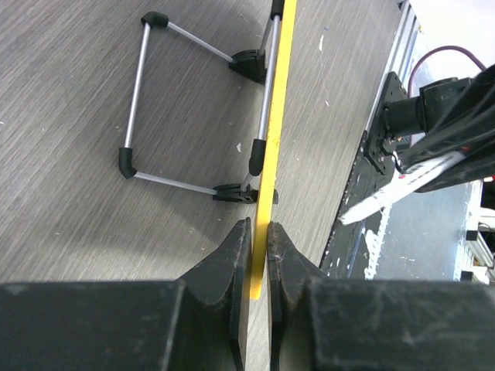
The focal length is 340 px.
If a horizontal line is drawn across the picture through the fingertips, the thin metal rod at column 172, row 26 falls above it.
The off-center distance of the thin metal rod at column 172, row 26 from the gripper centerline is 8.4 cm to the left.
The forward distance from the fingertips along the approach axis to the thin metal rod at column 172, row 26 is 24.2 cm.
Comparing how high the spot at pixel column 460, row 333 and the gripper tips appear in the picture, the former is lower.
